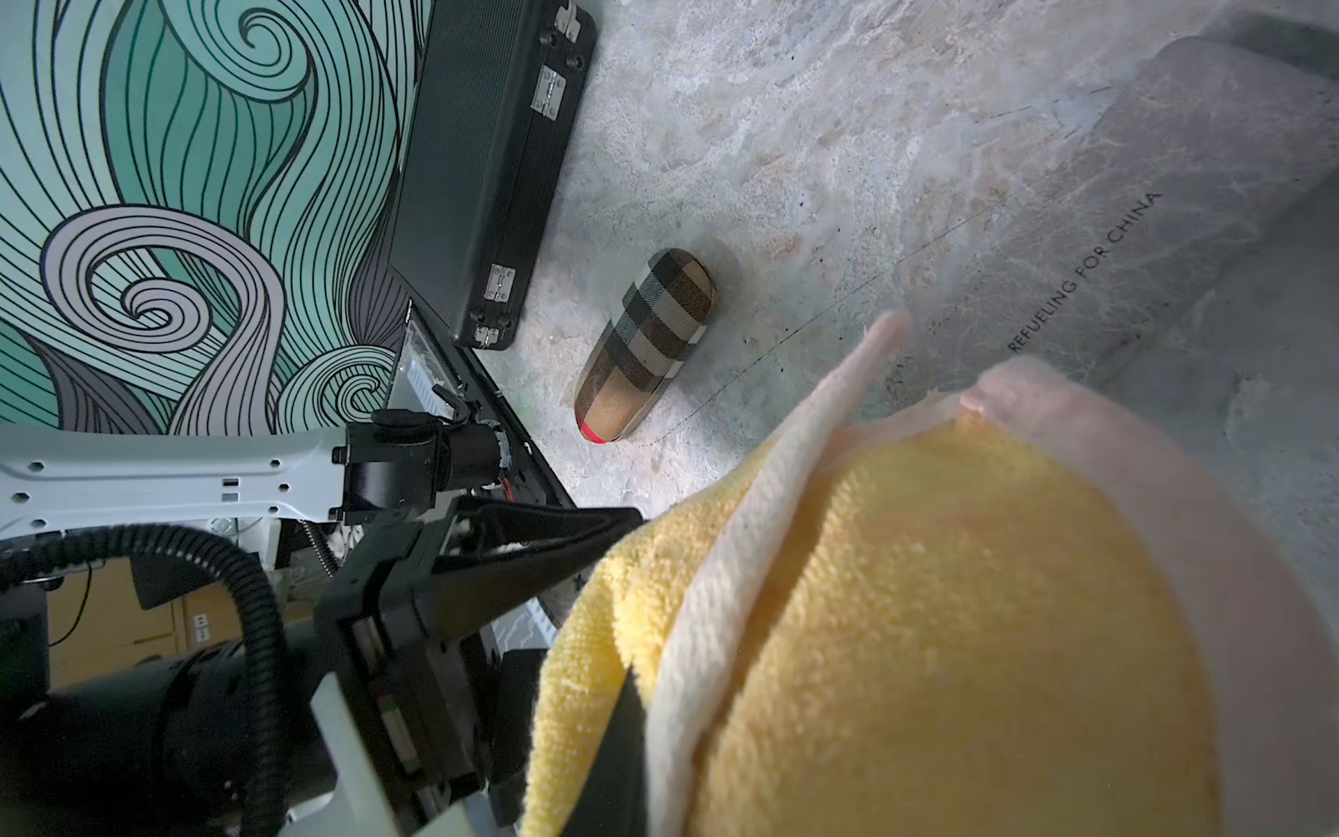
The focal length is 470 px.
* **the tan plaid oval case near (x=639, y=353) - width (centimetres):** 6.4
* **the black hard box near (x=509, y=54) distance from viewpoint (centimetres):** 40.1
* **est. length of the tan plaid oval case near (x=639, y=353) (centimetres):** 16.0
